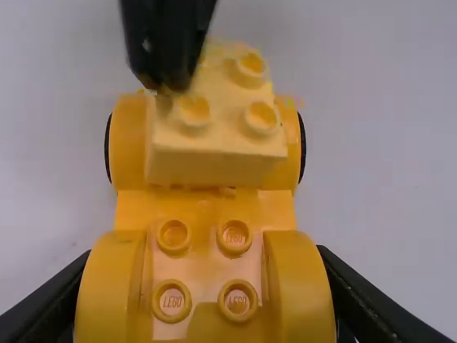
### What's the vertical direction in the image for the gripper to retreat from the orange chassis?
Down.

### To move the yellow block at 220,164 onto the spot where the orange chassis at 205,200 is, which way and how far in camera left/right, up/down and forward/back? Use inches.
Left by 0.1 in, down by 0.4 in, forward by 0.6 in.

